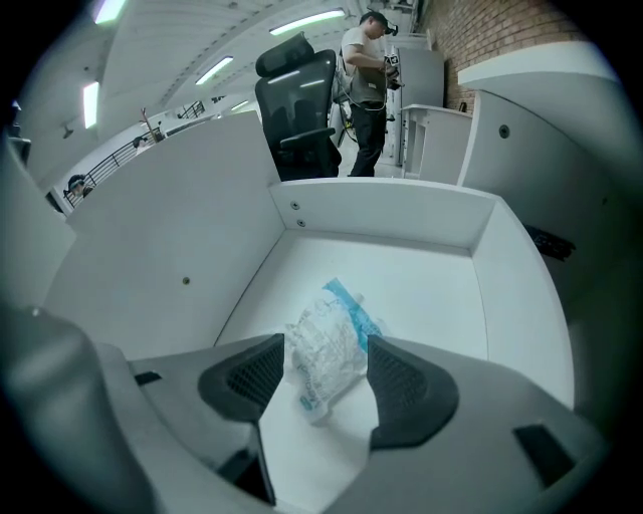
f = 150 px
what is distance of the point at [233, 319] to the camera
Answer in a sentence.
The camera is 17.5 centimeters from the point at [233, 319].
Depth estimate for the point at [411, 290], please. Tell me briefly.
Approximately 16.4 centimeters.
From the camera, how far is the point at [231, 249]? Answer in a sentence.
Its depth is about 16.4 centimeters.
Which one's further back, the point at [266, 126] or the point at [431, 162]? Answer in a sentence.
The point at [266, 126], it's more distant.
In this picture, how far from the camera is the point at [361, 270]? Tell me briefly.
About 19.4 centimeters.
